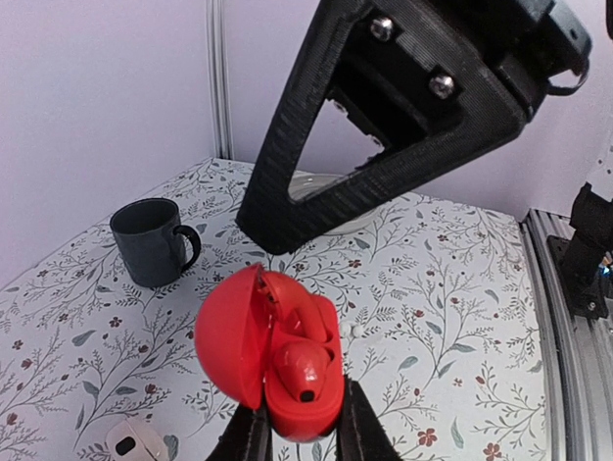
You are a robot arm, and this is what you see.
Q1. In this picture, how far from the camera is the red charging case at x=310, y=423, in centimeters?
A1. 7.2

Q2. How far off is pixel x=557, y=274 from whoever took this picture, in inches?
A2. 16.1

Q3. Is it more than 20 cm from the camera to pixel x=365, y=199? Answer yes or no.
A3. no

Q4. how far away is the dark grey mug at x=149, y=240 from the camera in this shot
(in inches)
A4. 13.8

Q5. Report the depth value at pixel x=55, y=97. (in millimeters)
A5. 385

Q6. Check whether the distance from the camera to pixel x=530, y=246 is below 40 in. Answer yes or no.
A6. yes

